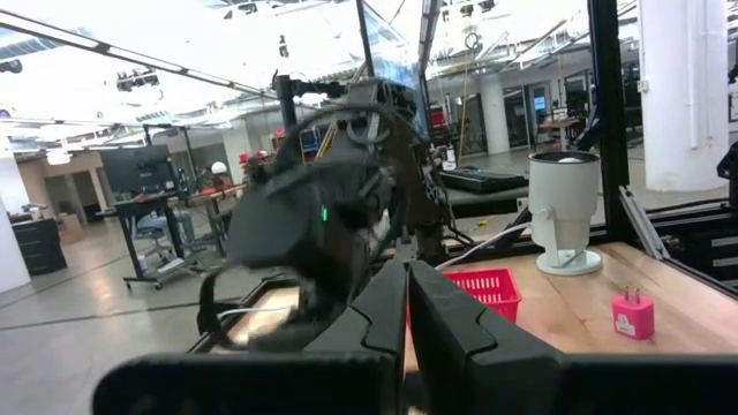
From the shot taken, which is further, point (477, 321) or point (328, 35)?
point (328, 35)

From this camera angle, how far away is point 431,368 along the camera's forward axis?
0.08m

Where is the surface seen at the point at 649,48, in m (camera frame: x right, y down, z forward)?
(2.148, -1.250, 2.855)

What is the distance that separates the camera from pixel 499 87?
161.59 inches

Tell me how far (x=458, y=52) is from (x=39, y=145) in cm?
472.1

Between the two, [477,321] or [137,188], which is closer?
[477,321]

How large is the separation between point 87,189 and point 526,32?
5.26 m

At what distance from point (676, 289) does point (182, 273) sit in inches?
149.16

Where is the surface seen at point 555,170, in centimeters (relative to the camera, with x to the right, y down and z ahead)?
(29.4, -6.5, 59.6)

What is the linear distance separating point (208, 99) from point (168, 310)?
2562 millimetres

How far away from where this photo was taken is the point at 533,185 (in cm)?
63.8

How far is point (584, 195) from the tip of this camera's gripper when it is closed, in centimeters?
59.2

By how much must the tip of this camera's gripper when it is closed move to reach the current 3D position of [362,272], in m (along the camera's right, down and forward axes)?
(-0.017, 0.026, 0.160)

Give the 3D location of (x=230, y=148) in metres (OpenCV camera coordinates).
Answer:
(-1.687, -0.741, 4.419)

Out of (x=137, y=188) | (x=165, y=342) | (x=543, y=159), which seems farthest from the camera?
(x=137, y=188)

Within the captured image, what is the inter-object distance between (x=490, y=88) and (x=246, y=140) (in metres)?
2.87

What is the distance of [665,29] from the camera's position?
2.74 metres

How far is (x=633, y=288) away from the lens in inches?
21.41

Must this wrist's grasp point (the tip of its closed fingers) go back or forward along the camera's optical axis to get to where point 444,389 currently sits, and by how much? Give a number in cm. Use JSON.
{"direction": "back", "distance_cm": 3.9}

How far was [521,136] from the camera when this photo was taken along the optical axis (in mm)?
4124

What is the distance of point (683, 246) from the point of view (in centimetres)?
70.1

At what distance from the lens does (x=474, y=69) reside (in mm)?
4087

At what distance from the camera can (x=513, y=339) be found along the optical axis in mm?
62

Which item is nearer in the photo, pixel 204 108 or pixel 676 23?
pixel 676 23

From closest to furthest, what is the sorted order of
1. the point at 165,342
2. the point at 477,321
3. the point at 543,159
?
the point at 477,321, the point at 543,159, the point at 165,342

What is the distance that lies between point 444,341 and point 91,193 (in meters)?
5.40

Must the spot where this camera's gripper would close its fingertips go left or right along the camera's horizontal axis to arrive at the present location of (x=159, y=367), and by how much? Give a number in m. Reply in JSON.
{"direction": "left", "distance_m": 0.030}
